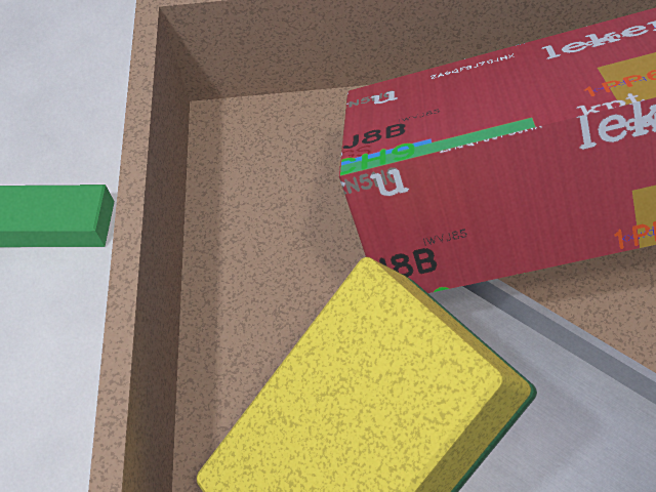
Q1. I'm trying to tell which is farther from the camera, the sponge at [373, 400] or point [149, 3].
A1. point [149, 3]

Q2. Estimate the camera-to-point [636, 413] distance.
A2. approximately 36.5 cm

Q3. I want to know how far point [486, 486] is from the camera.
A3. approximately 35.4 cm

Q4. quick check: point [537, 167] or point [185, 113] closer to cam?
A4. point [537, 167]

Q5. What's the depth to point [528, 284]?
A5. approximately 40.5 cm

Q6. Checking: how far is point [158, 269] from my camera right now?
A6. approximately 37.5 cm

